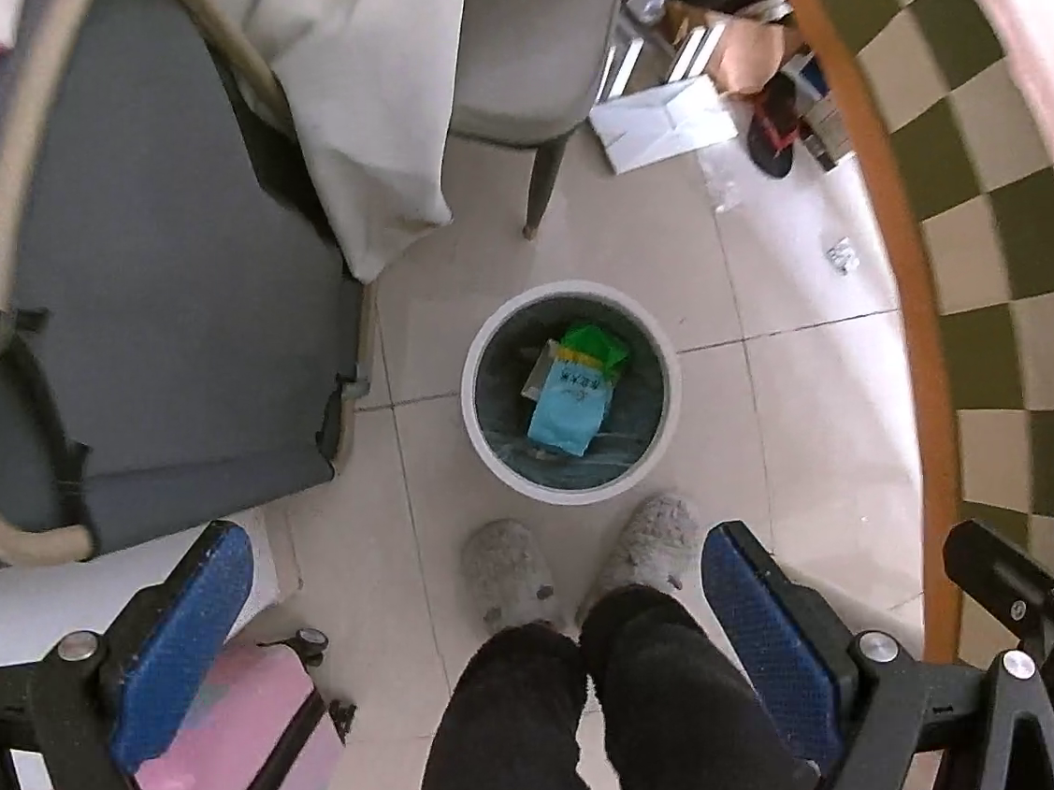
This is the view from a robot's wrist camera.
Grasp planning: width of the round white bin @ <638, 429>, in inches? 9.9 in
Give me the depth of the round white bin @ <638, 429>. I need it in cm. 67.6 cm
